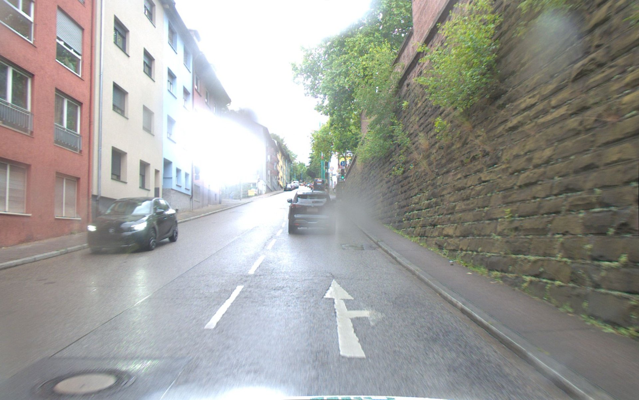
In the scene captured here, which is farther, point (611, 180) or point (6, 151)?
point (6, 151)

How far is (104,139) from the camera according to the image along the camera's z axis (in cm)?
2203

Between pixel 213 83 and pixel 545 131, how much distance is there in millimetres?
41700

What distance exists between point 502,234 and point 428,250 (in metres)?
4.32

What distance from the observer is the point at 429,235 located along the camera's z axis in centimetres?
1516

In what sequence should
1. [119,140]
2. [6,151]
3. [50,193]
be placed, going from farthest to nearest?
[119,140]
[50,193]
[6,151]

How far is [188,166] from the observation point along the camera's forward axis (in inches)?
1458

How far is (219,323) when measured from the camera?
257 inches

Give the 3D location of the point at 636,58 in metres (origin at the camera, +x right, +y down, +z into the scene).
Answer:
(3.68, -1.55, 6.33)

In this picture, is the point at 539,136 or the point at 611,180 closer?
the point at 611,180

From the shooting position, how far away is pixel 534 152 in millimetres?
8915

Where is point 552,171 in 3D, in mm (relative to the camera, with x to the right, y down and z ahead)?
(3378, -357, 7949)

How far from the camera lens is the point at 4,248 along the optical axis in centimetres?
1504

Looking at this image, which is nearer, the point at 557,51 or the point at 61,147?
the point at 557,51

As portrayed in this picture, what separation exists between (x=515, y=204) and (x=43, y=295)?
7.93m

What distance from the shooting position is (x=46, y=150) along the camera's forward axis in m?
17.6

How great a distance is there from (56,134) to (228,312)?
552 inches

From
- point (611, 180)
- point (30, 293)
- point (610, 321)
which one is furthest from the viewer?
point (30, 293)

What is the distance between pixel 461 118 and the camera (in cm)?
1285

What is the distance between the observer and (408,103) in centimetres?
2321

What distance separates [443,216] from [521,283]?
5.68 m

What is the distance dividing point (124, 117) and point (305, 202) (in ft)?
33.4

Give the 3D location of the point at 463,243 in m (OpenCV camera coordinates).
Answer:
(3.07, 0.98, 11.89)
